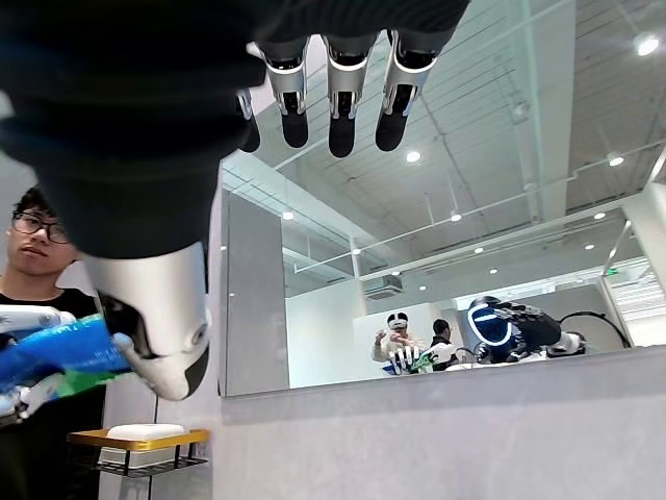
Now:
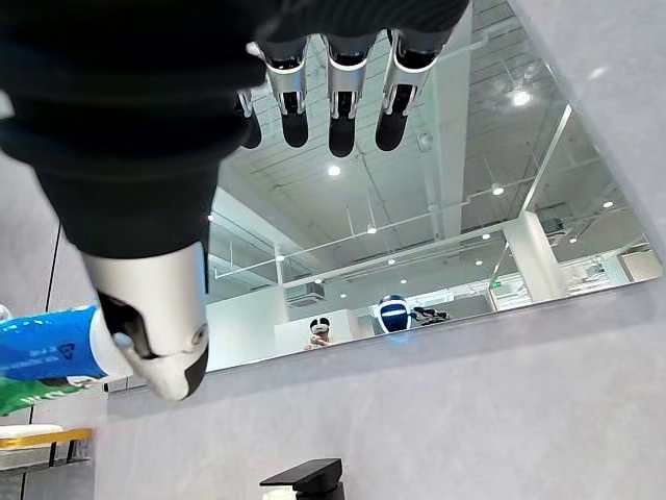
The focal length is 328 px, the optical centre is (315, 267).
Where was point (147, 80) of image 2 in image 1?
on the gripper
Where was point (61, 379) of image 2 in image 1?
moved
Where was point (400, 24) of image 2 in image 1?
on the gripper
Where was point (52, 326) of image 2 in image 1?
moved
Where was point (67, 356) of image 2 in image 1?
moved
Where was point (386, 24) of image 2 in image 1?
on the gripper
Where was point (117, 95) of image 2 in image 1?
on the gripper
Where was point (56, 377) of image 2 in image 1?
moved
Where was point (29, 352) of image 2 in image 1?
moved
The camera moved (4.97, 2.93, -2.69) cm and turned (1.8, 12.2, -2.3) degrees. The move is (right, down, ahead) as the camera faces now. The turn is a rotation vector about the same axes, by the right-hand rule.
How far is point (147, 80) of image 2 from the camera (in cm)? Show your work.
Same point in image 1: it moves with the camera, so can't triangulate
Depth by eye ≈ 4.0 cm
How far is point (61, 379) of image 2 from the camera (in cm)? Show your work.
Same point in image 1: it moved, so can't triangulate
Depth by eye ≈ 17.6 cm
